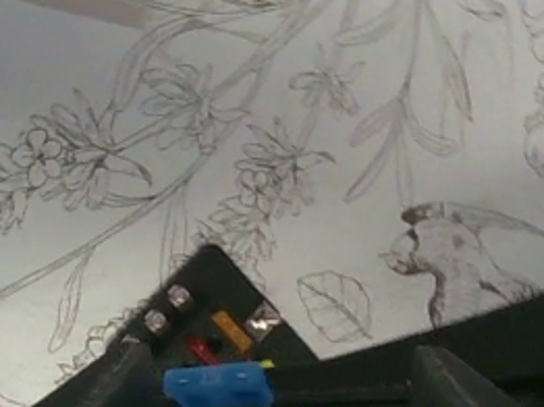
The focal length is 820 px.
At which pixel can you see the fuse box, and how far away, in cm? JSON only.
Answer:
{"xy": [210, 306], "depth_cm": 34.8}

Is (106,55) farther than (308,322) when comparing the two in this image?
No

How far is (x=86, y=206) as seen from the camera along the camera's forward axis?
1.136 feet

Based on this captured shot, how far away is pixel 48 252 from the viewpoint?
0.336m

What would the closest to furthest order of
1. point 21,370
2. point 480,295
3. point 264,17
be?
point 21,370 < point 264,17 < point 480,295

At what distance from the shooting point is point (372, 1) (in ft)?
1.429

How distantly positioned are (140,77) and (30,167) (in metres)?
0.064

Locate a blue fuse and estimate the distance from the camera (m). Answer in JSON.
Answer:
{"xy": [216, 387], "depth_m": 0.155}

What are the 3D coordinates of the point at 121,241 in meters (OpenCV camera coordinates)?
(-0.064, 0.017, 0.351)

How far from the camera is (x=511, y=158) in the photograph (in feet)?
1.542

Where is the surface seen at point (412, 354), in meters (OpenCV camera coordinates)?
(0.028, 0.031, 0.163)

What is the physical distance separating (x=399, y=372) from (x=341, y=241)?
0.245 m

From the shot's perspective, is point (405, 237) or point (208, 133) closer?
point (208, 133)

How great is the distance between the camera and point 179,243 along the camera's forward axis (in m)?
0.364

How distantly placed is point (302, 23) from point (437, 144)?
99 mm

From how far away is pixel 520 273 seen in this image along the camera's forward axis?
1.516 feet

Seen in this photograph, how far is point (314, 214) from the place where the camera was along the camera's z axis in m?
0.400

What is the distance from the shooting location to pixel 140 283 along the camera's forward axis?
35.2cm
